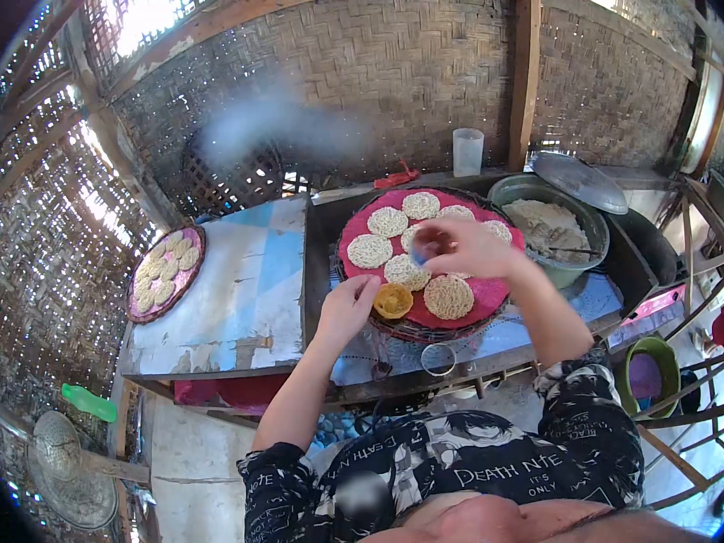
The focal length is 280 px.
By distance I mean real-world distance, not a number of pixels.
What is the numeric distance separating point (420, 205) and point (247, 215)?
519mm

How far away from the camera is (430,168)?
976 mm

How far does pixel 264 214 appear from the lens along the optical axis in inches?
30.26

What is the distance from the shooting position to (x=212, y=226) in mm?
790

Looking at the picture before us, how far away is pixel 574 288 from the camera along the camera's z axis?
68.7cm

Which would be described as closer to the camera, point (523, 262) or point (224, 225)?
point (523, 262)

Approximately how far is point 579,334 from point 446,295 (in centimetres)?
21.8

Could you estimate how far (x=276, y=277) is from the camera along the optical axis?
61.6 cm

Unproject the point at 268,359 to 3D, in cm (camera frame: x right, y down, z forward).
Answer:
(-17.9, 16.6, 49.1)

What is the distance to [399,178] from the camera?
3.150 feet

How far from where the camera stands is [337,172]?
96.4 centimetres

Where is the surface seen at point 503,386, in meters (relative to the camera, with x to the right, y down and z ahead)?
(0.705, 0.580, 1.178)

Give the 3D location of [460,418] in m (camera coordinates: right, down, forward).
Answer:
(0.132, 0.200, 0.322)

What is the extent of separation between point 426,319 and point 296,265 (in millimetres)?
334

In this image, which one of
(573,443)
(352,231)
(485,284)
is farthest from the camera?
(352,231)

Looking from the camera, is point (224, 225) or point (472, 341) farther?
point (224, 225)

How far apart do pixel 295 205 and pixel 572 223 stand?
881mm

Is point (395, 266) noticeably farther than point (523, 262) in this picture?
Yes

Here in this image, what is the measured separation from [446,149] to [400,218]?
552mm

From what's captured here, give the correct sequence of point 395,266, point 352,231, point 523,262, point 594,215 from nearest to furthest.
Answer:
point 523,262 → point 395,266 → point 352,231 → point 594,215

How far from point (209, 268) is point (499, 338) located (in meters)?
0.81

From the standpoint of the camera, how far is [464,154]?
0.86m

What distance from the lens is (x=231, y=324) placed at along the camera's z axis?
1.834ft
